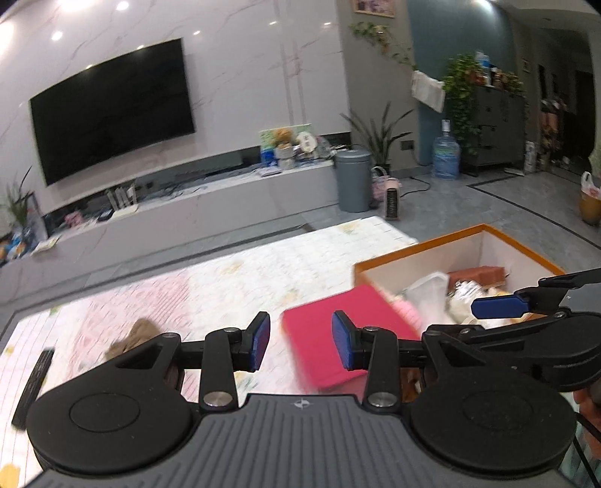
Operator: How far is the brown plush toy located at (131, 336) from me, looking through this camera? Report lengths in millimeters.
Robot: 371 millimeters
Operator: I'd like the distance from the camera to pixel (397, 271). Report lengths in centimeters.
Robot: 40.9 centimeters
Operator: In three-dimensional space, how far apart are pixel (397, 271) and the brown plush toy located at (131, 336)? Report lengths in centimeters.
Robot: 42.8 centimeters
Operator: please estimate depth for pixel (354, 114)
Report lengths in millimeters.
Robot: 2015 millimeters
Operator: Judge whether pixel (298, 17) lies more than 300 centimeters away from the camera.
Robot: no
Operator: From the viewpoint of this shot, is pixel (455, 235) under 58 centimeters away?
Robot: yes
